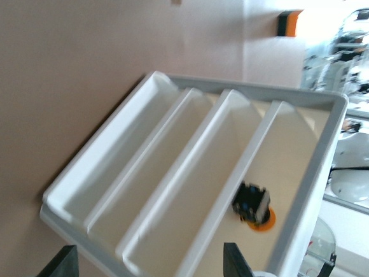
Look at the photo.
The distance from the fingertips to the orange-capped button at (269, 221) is 20.5 cm.
